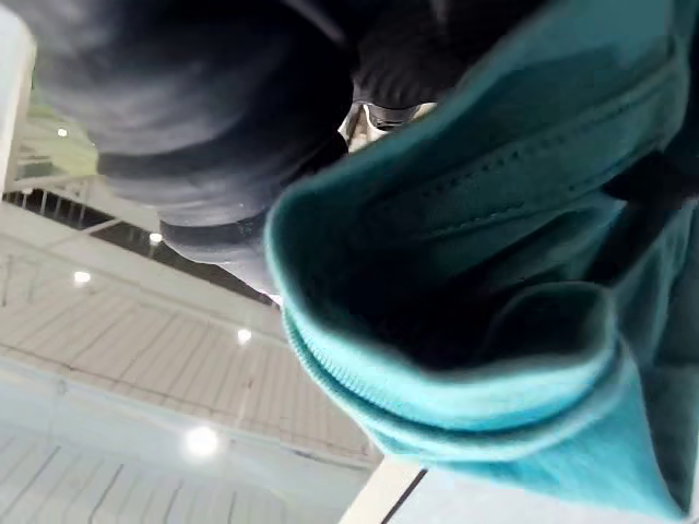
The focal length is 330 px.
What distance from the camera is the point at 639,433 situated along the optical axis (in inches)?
2.50

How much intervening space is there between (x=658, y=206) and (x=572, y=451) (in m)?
0.056

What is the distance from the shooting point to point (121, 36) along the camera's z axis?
0.089 m

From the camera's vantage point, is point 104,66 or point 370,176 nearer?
point 370,176

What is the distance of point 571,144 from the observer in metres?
0.061

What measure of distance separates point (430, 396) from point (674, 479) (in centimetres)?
9.6

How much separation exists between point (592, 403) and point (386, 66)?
0.250ft

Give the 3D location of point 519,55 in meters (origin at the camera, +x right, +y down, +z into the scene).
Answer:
(0.028, -0.035, 0.053)

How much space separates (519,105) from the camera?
57 millimetres

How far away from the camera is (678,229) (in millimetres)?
72

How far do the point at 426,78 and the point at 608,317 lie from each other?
0.187 feet

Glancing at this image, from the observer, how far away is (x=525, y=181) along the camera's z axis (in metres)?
0.063

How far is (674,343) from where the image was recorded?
0.098m

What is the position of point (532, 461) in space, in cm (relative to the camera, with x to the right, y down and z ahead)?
(4.3, 4.3, 7.5)

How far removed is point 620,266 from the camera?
69mm

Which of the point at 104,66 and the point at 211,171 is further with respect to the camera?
the point at 104,66

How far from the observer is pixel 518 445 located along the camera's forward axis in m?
0.064

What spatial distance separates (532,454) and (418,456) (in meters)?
0.024

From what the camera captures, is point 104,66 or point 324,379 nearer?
point 324,379

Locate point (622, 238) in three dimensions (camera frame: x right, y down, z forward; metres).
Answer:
(0.059, -0.008, 0.069)
